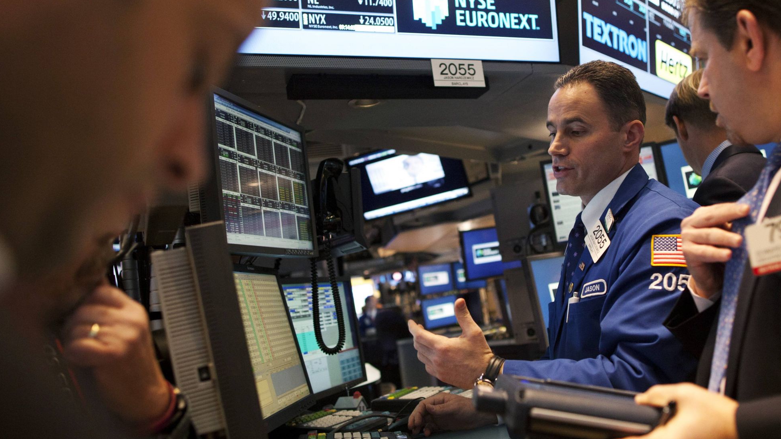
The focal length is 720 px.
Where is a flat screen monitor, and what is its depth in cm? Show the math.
Pixel: (258, 183)
Endpoints: (230, 93), (280, 255)
Size in the image = √((280 - 230)² + (255 - 93)²) = 170 px
True size ≈ 34.6 cm
Depth = focal length × true size / size in the image = 720 × 34.6 / 170 = 146.5 cm
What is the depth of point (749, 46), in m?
0.892
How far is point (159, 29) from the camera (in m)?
0.498
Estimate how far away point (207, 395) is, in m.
0.754
